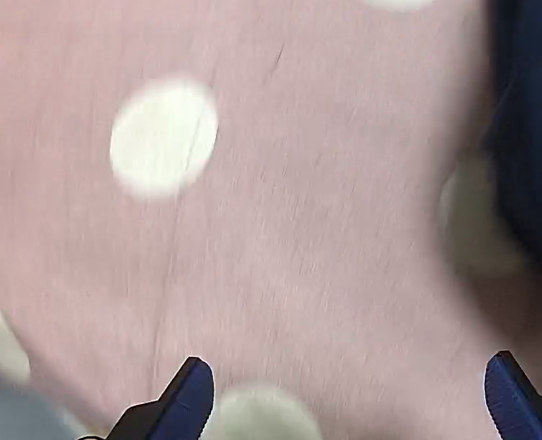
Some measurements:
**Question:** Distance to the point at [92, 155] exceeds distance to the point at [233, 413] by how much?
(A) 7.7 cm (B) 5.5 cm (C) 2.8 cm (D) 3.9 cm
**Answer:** D

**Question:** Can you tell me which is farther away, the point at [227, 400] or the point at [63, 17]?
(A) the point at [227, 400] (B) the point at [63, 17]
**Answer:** B

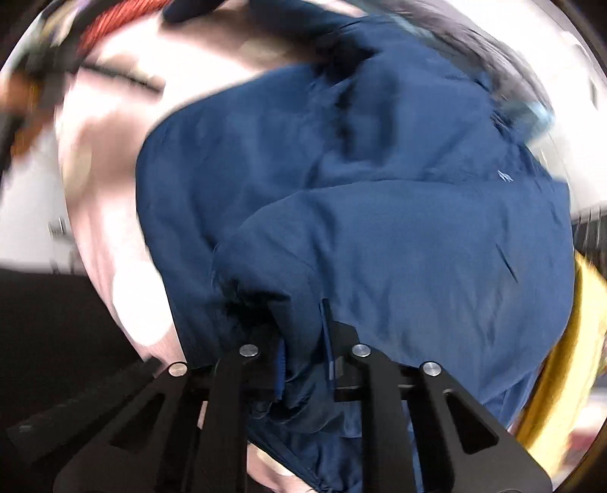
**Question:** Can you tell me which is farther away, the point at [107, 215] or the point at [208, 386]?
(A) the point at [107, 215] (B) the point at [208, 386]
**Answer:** A

